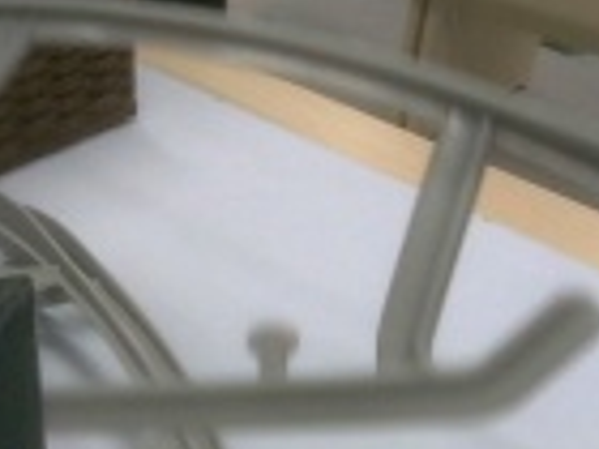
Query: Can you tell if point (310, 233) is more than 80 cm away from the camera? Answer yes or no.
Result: no
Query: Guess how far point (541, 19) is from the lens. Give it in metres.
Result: 1.716 m
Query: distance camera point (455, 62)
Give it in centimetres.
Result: 194.7 cm
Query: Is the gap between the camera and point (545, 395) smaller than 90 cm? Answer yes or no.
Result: yes
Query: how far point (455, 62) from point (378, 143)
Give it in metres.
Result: 1.414 m
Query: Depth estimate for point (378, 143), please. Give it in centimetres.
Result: 58.9 cm
